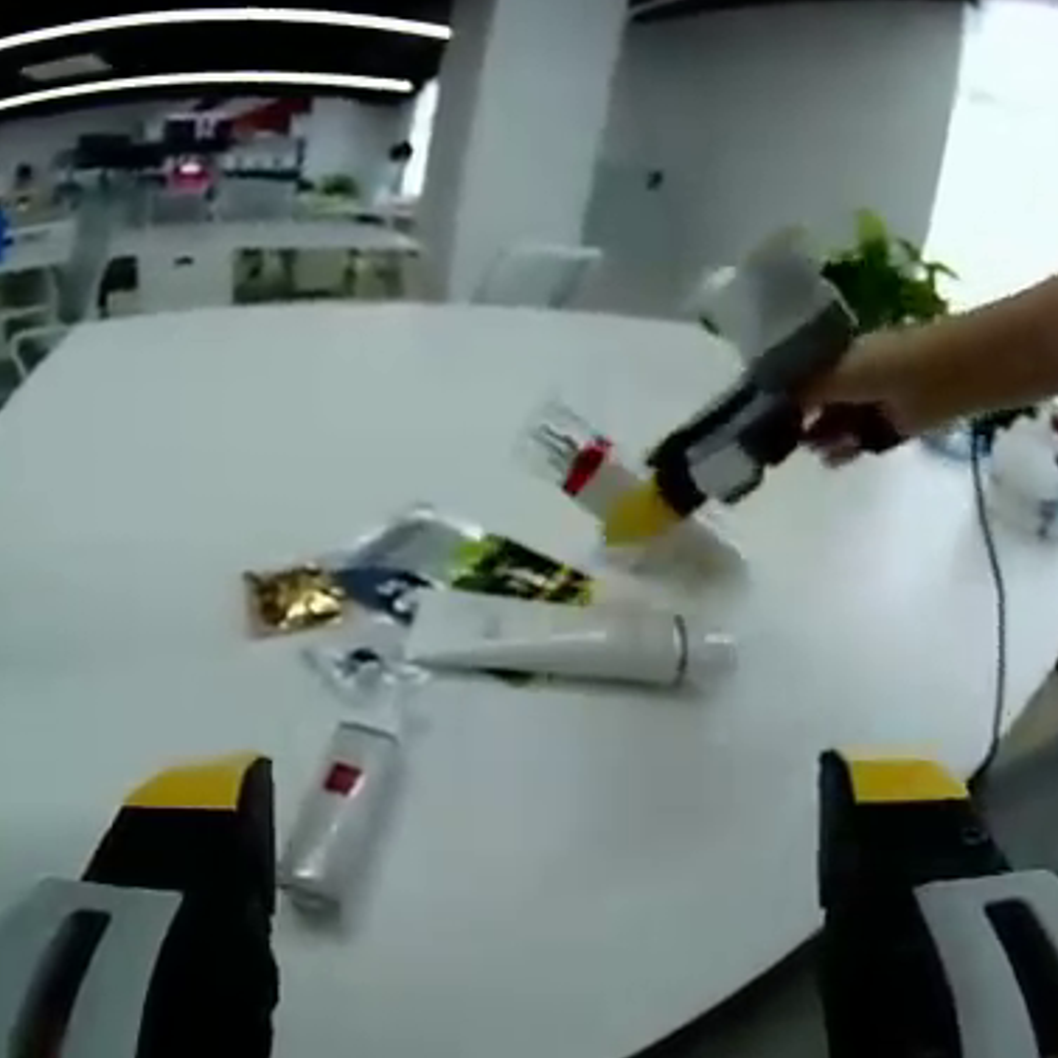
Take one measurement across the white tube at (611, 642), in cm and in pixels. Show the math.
Actual size ≈ 18.7 cm
Edge pixels: (412, 625), (730, 653)
Size in the image = √((730 − 412)² + (653 − 625)²) = 319 px
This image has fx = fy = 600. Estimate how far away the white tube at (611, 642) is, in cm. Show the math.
Distance from the camera = focal length × actual size ÷ size in the image = 600 × 18.7 ÷ 319 = 35.2 cm
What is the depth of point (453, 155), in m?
2.494
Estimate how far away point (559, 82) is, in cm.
233.2
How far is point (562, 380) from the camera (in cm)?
82.5
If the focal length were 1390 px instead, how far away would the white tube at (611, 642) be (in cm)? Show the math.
Distance from the camera = focal length × actual size ÷ size in the image = 1390 × 18.7 ÷ 319 = 81.5 cm
